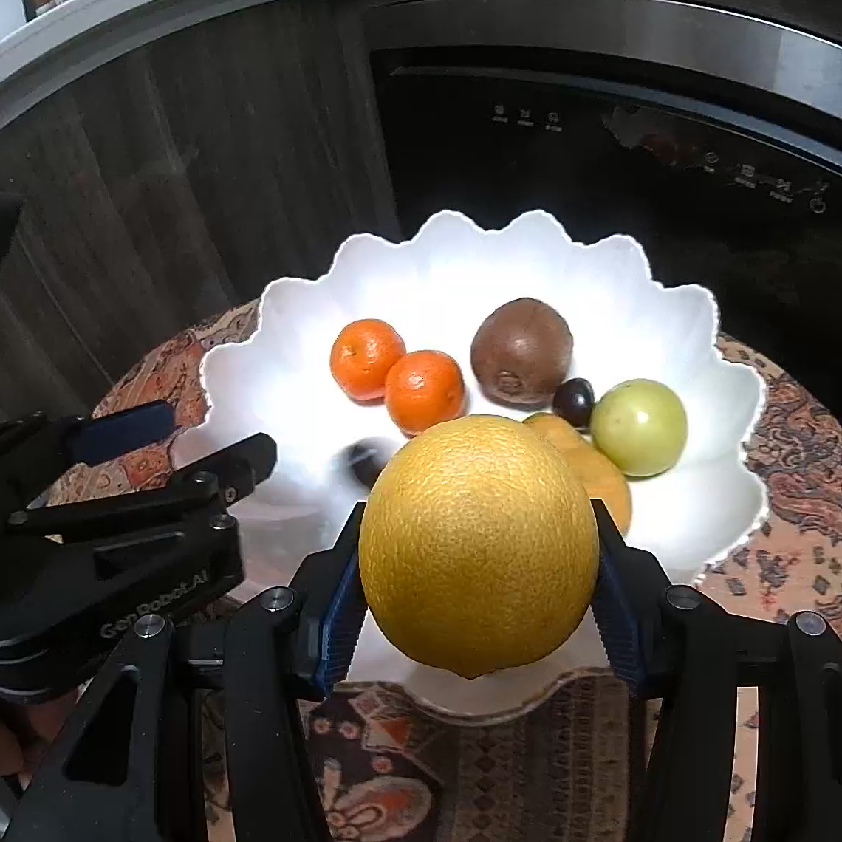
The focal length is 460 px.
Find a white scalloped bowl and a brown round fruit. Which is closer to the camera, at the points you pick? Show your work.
White scalloped bowl: pixel (436, 283), depth: about 30.0 cm
Brown round fruit: pixel (522, 346), depth: about 23.3 cm
Compare the depths: 23.3 < 30.0
Closer to the camera: brown round fruit
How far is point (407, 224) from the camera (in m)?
0.546
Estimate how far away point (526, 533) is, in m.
0.080
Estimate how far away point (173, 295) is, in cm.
40.2
